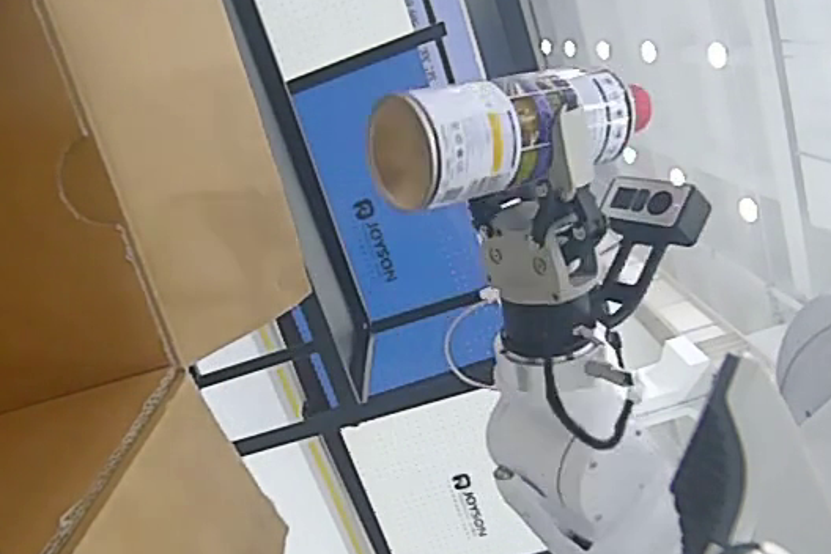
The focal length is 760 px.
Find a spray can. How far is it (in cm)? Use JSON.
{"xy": [441, 145], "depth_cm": 39.7}
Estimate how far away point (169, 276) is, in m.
0.441
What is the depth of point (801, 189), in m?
5.696
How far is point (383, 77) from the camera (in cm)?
300.9
